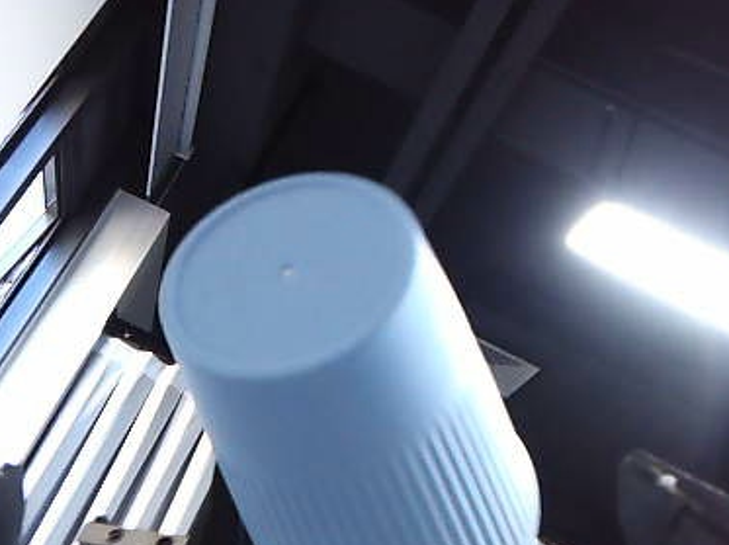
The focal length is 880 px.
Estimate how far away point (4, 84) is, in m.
1.713
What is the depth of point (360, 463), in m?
0.199
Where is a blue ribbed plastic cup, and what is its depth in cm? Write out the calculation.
Position in the image: (376, 463)
Opposite edges: (221, 467), (483, 359)
Apparent span = √((483 − 221)² + (467 − 359)²) = 283 px
Actual span ≈ 6.9 cm
Distance from the camera = focal length × actual span ÷ apparent span = 880 × 6.9 ÷ 283 = 21.5 cm
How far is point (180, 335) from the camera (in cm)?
20.6
